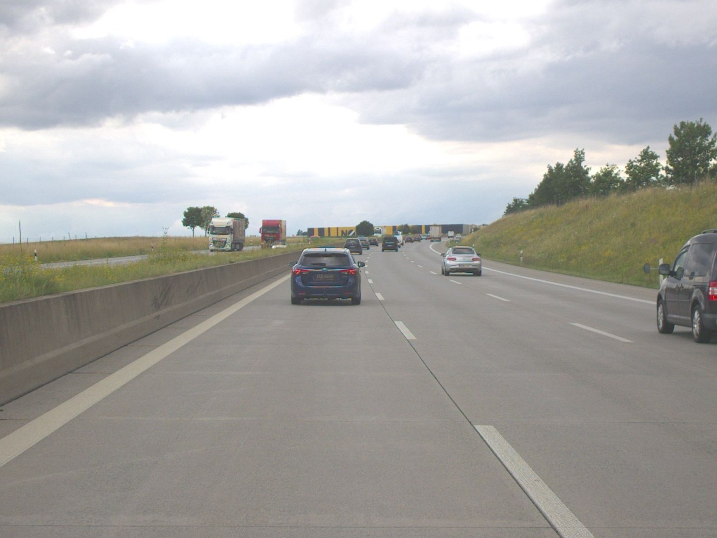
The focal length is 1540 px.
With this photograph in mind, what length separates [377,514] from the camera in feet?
28.9

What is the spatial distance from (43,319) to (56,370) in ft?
1.84

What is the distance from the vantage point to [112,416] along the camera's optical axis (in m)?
13.7

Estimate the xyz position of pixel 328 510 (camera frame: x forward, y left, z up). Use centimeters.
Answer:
(906, 18, -141)

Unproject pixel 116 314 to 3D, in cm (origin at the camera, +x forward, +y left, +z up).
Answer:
(2172, 341, -64)

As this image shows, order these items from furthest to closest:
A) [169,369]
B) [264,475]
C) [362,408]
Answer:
[169,369] → [362,408] → [264,475]

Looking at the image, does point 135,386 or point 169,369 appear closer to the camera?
point 135,386

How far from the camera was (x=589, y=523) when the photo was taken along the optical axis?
337 inches

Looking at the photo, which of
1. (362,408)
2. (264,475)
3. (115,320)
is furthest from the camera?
(115,320)

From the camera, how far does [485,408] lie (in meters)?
14.6

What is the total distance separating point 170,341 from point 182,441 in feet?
38.4

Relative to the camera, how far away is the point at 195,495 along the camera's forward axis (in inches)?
376

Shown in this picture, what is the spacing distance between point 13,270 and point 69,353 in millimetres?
1808

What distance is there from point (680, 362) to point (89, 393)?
834 cm

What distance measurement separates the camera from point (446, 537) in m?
8.11

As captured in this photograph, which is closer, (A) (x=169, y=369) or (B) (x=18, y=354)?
(B) (x=18, y=354)

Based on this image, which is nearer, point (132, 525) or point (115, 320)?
point (132, 525)

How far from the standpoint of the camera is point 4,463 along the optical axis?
10806 millimetres

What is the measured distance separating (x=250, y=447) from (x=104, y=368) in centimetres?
767

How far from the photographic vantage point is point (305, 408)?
14.4 metres

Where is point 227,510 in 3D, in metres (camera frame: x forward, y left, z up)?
(8.90, 0.75, -1.38)

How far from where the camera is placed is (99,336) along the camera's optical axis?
65.9 ft

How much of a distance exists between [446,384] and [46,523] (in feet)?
29.5
